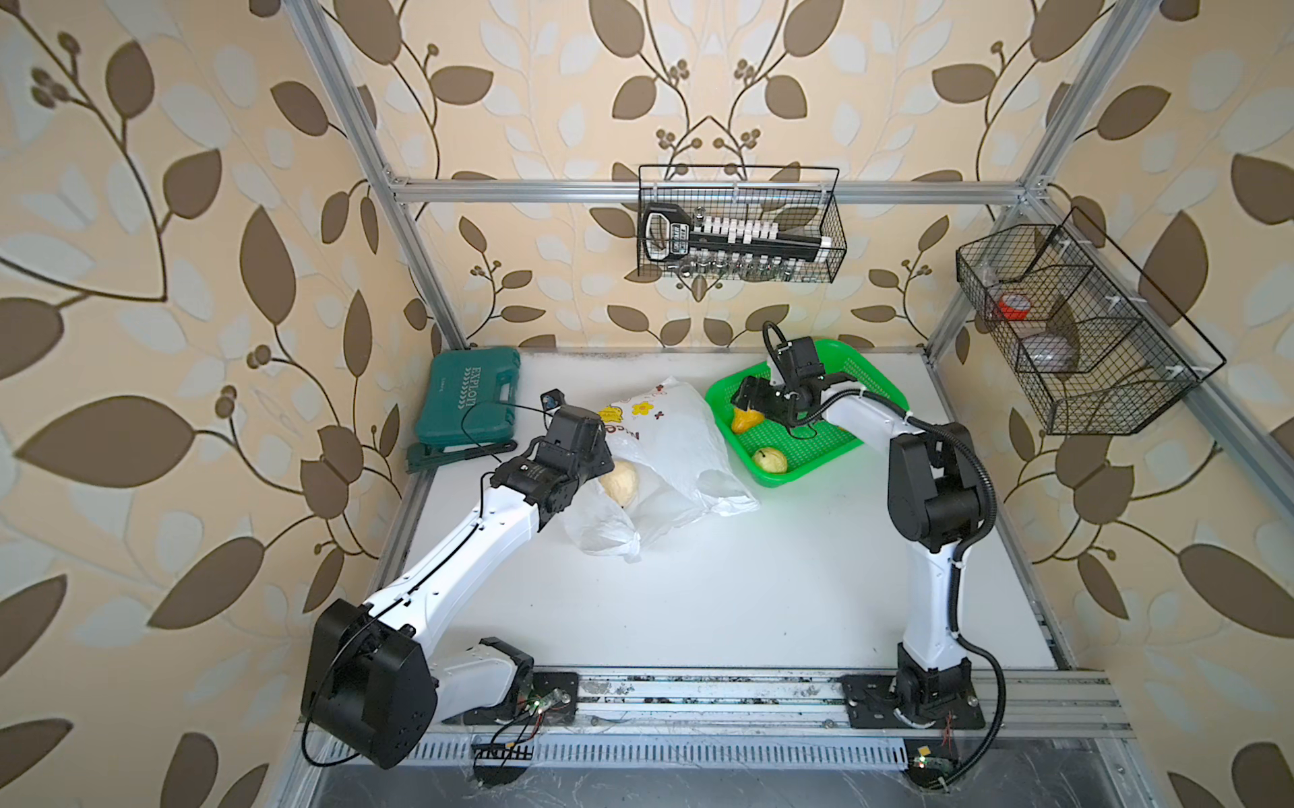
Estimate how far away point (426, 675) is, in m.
0.426
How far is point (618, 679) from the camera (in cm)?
78.6
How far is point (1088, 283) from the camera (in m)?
0.774
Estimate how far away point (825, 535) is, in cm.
95.6
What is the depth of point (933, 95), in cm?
82.8
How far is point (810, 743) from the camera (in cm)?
72.3
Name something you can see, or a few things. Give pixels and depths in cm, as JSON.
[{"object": "clear plastic piece in basket", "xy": [1047, 349], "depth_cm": 81.4}, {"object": "aluminium base rail", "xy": [620, 720], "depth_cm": 74.4}, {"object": "green plastic tool case", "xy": [469, 398], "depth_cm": 108.2}, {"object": "red tape roll", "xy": [1015, 307], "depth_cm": 82.7}]
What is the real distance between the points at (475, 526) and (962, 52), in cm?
99.0
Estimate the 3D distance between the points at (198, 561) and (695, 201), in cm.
90.3
